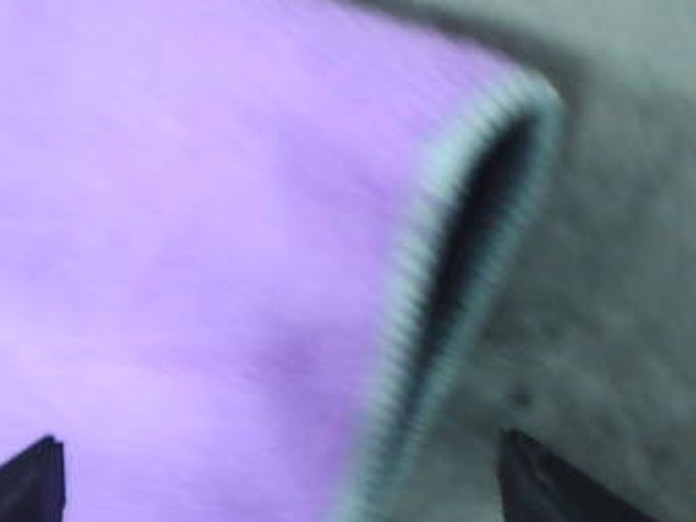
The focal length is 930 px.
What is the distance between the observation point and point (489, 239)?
142mm

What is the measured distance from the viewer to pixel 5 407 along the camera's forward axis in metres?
0.183

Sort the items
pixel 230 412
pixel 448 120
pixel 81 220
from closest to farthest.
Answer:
1. pixel 448 120
2. pixel 230 412
3. pixel 81 220

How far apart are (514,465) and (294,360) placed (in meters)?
0.044

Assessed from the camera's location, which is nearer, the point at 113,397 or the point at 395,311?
the point at 395,311

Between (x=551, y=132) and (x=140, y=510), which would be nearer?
(x=551, y=132)

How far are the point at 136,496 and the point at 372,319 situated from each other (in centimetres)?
5.8

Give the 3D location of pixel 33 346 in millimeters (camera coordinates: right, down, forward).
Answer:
(-62, 17, 181)

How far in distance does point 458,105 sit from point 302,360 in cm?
4.7

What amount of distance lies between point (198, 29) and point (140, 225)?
37 millimetres

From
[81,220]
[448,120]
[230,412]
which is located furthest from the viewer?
[81,220]

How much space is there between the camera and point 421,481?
5.82 inches

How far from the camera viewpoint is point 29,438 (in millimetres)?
179

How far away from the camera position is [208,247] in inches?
6.34

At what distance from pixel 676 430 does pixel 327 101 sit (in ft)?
0.225

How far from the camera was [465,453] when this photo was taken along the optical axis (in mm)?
145

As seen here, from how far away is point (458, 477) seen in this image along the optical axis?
5.71 inches

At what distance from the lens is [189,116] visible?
0.535 feet

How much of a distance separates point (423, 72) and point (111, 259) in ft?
0.239

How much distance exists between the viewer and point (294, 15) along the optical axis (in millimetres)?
150

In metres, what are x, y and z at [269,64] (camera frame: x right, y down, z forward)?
(-0.013, -0.032, 0.152)

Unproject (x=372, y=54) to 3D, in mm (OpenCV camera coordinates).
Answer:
(4, -31, 140)

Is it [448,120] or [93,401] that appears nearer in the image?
[448,120]
